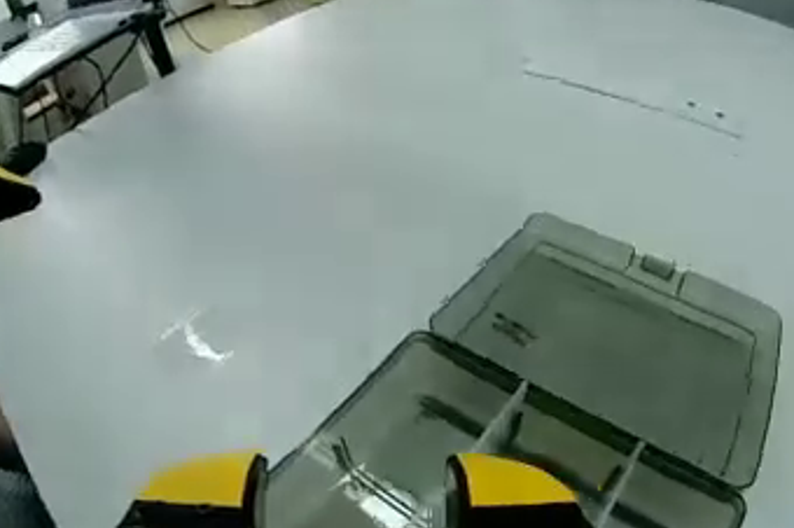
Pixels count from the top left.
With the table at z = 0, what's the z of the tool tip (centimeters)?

9.3 cm

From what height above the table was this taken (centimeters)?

21.8 cm

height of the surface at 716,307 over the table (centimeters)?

2.4 cm

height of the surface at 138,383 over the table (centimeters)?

0.0 cm

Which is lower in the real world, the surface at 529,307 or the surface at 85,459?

The surface at 85,459

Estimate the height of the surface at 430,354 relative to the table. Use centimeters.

3.8 cm

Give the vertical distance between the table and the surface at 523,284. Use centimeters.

2.6 cm

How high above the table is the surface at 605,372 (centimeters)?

1.8 cm

